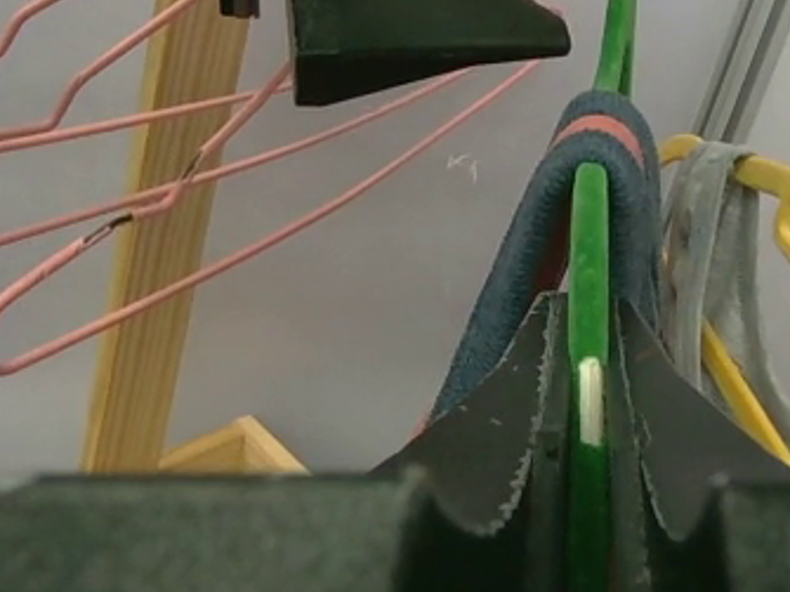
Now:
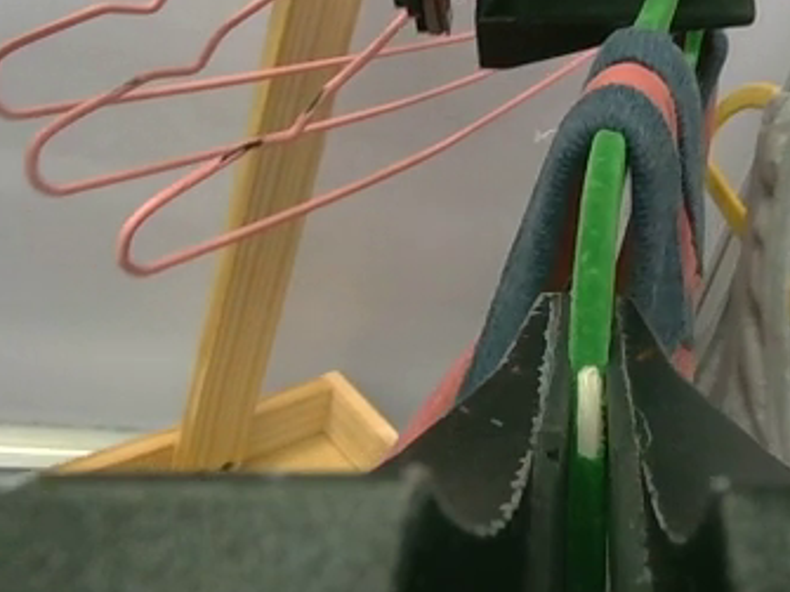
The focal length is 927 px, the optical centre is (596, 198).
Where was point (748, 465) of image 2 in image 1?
on the gripper
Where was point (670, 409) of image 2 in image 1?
on the gripper
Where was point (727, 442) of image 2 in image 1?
on the gripper
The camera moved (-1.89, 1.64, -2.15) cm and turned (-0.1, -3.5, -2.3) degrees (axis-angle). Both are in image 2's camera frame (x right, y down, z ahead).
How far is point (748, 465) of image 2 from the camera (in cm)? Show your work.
Same point in image 1: it moves with the camera, so can't triangulate
Depth by eye ≈ 8.1 cm
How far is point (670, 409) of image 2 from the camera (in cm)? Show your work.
Same point in image 1: it moves with the camera, so can't triangulate
Depth by eye ≈ 9.6 cm
